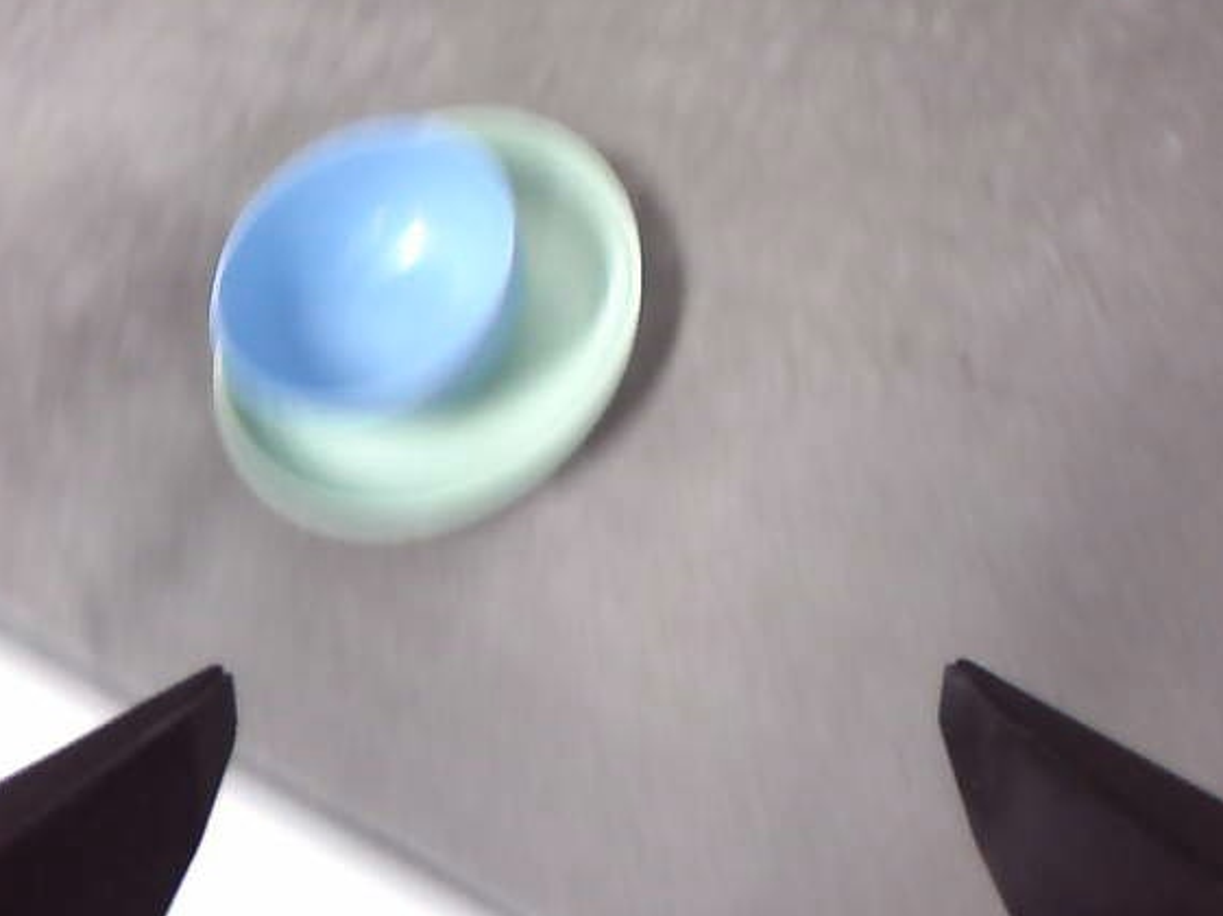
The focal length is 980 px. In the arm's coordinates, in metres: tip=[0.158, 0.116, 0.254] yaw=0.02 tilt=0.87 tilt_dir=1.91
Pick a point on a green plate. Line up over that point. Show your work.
Green plate: at (413, 474)
Where the gripper would land: (833, 839)
Offset right in the picture ≈ -0.160 m
Offset up in the picture ≈ 0.146 m
Picture right, in the arm's axes = (cos(yaw), sin(yaw)) = (cos(0.02), sin(0.02)) = (1.000, 0.020)
Picture up, in the arm's axes = (-sin(yaw), cos(yaw)) = (-0.020, 1.000)
Move = offset right × picture right + offset up × picture up = -0.160 × (1.000, 0.020) + 0.146 × (-0.020, 1.000) = (-0.163, 0.143) m
Target = tip + move = (0.158, 0.116) + (-0.163, 0.143) = (-0.005, 0.259) m
Length of the move = √((-0.163)² + 0.143²) = 0.217 m
Lined up already (within 0.02 m)? 0.217 ≥ 0.02, so no
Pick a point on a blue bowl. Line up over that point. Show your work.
Blue bowl: at (365, 267)
Where the gripper would land: (833, 839)
Offset right in the picture ≈ -0.182 m
Offset up in the picture ≈ 0.244 m
Picture right, in the arm's axes = (cos(yaw), sin(yaw)) = (cos(0.02), sin(0.02)) = (1.000, 0.020)
Picture up, in the arm's axes = (-sin(yaw), cos(yaw)) = (-0.020, 1.000)
Move = offset right × picture right + offset up × picture up = -0.182 × (1.000, 0.020) + 0.244 × (-0.020, 1.000) = (-0.187, 0.240) m
Target = tip + move = (0.158, 0.116) + (-0.187, 0.240) = (-0.029, 0.356) m
Length of the move = √((-0.187)² + 0.240²) = 0.304 m
Lined up already (within 0.02 m)? 0.304 ≥ 0.02, so no
